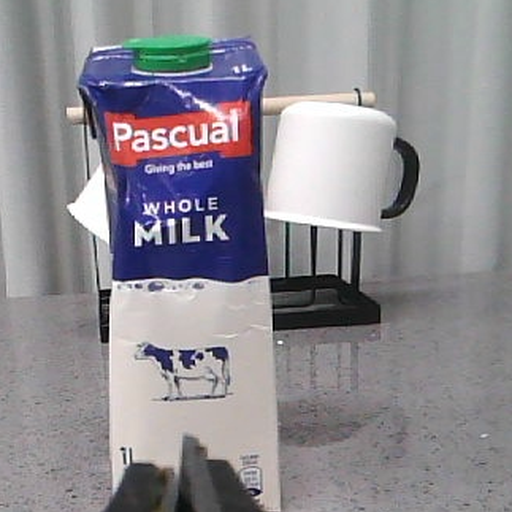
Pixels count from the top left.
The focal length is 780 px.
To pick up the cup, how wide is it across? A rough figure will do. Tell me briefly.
Close to 9cm.
